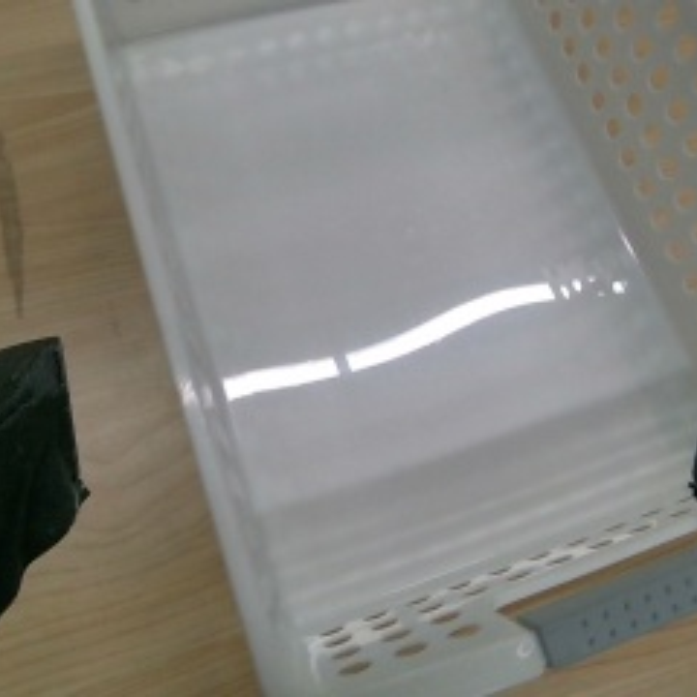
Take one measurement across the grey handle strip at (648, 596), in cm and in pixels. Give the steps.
True span ≈ 1.5 cm
Endpoints: (637, 568), (662, 627)
Span in pixels = √((662 − 637)² + (627 − 568)²) = 64 px
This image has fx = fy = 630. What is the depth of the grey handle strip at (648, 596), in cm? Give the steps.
Depth = focal length × true span ÷ span in pixels = 630 × 1.5 ÷ 64 = 14.8 cm
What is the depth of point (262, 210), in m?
0.270
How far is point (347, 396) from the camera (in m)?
0.249
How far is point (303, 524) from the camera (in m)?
0.234
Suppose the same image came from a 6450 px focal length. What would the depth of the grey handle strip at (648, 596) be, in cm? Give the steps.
Depth = focal length × true span ÷ span in pixels = 6450 × 1.5 ÷ 64 = 151.2 cm
